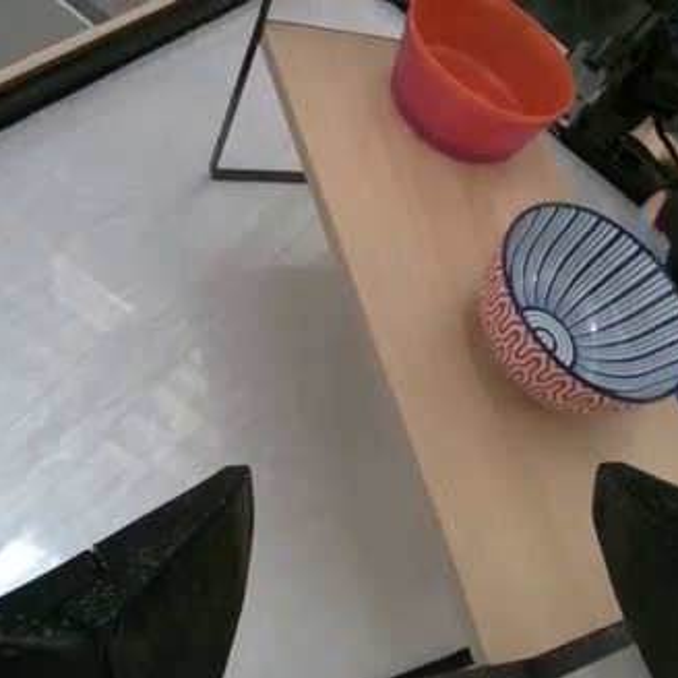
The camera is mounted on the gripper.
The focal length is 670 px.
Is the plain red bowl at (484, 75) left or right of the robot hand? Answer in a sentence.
Compared with the jaws, the plain red bowl at (484, 75) is off to the right.
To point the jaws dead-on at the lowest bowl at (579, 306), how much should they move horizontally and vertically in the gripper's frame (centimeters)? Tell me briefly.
You'd move 11.1 cm right and 3.5 cm down.
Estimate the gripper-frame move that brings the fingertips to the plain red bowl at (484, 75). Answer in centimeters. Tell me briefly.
Move 7.0 cm right, 9.5 cm up and 39.9 cm forward.
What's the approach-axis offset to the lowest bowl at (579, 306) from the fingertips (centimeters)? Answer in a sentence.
Counting only the direction the gripper points, the lowest bowl at (579, 306) is ahead of the jaw tips by 27.4 cm.
